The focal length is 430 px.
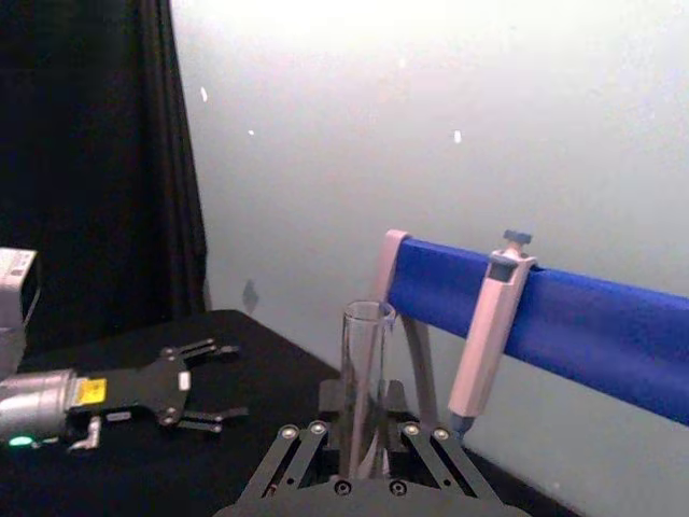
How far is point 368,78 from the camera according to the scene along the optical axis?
1.726 feet

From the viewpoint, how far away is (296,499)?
0.098 metres

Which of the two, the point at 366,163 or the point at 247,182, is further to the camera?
the point at 247,182

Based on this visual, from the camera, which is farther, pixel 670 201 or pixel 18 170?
pixel 18 170

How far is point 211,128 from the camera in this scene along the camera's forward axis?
0.863m

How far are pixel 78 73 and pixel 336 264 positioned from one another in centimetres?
65.7

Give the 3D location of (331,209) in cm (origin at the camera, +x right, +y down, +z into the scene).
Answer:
(-1.6, -7.3, 63.1)

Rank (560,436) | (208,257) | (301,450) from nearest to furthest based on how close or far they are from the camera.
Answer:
(301,450) < (560,436) < (208,257)

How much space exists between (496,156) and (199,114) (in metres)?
0.686

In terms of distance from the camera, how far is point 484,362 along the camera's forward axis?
0.964ft

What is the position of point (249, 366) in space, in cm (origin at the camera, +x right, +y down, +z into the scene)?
(-15.0, 17.5, 68.6)

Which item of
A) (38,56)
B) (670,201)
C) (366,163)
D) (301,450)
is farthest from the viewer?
(38,56)

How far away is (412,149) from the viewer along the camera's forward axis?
49.7 centimetres

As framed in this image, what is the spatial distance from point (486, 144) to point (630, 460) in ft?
1.051

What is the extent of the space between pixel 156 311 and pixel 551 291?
936 millimetres

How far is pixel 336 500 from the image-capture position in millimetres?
97

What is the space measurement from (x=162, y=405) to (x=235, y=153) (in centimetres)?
55.2

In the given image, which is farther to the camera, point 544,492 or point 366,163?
point 366,163

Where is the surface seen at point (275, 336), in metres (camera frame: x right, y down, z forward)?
(-0.125, 0.146, 0.796)

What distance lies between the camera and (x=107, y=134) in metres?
0.876

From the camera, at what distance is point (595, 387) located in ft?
0.867

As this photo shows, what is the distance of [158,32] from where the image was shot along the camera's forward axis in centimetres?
88.5

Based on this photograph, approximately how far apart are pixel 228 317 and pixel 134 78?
546 mm
